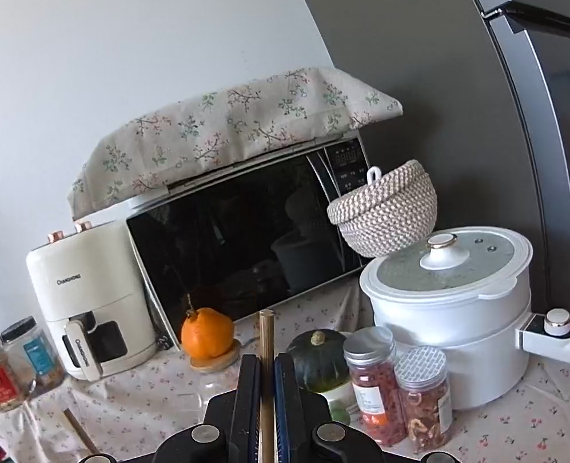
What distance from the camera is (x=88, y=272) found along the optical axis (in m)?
0.582

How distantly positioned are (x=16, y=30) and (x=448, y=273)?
4.029 feet

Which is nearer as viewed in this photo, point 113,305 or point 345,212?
point 345,212

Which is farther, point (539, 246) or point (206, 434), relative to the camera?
point (539, 246)

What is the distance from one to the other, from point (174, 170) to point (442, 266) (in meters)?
0.411

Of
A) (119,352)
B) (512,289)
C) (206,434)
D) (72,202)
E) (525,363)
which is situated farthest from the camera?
(119,352)

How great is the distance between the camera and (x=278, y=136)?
0.582 meters

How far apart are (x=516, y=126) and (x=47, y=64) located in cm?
110.2

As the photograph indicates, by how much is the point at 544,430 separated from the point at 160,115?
2.302 ft

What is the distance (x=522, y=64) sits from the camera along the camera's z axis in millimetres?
412

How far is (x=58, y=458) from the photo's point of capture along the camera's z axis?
1.718ft

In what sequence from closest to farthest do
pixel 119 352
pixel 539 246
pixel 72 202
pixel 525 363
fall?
pixel 525 363, pixel 72 202, pixel 539 246, pixel 119 352

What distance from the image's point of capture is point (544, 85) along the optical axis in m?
0.392

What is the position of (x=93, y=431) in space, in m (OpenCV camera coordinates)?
(-0.389, 0.395, 0.551)

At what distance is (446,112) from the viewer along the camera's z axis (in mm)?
622

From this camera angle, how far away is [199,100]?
54.9cm

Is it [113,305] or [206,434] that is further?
[113,305]

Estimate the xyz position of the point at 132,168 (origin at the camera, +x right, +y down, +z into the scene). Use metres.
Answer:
(-0.235, -0.103, 0.508)

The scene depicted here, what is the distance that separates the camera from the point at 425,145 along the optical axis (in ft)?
2.385

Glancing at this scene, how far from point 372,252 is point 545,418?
0.340 metres

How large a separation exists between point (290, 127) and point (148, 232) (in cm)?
29.6

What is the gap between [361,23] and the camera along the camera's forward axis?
738 millimetres

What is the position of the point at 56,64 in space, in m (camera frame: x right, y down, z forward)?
(-0.616, -0.489, 0.748)
